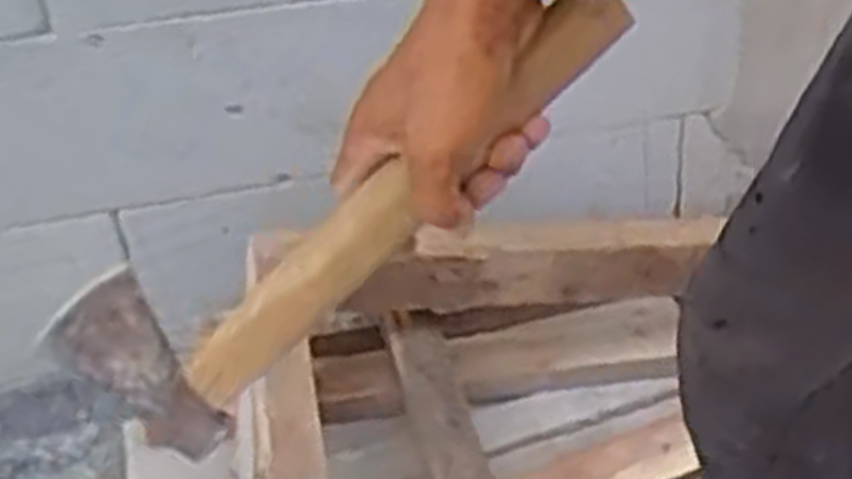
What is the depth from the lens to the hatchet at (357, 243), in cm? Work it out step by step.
Edges: (604, 0), (153, 447)
Real size across the line of sight: about 31.4 cm
Apparent size = sqrt((604 - 153)^2 + (447 - 0)^2) = 635 px
Focal length: about 1220 px
Distance = focal length * real size / apparent size = 1220 * 31.4 / 635 = 60.3 cm
